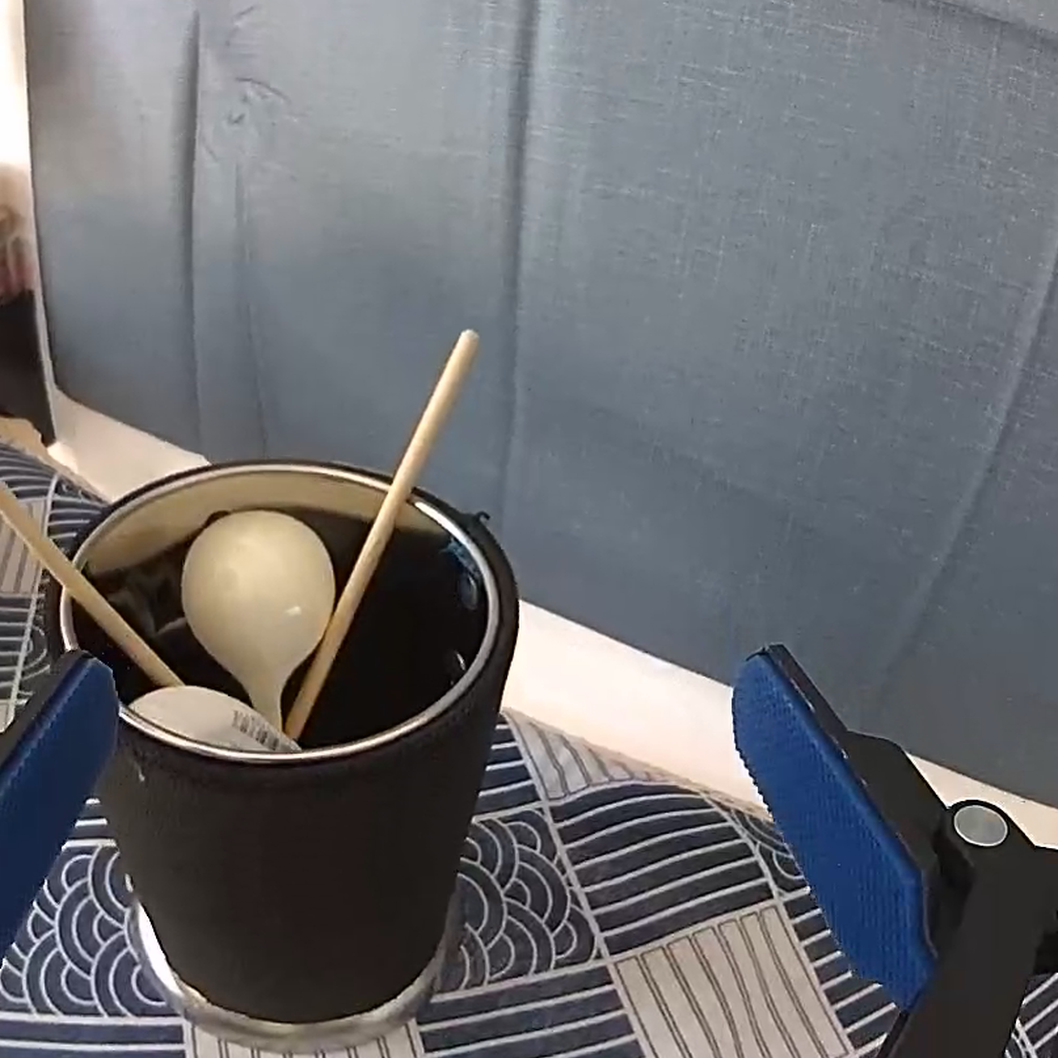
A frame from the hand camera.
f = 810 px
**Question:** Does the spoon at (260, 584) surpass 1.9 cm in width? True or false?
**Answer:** true

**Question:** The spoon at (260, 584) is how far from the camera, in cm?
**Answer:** It's about 21.0 cm away.

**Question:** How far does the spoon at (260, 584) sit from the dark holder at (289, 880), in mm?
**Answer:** approx 80 mm

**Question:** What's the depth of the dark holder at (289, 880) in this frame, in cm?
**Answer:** It's roughly 15.4 cm from the lens.

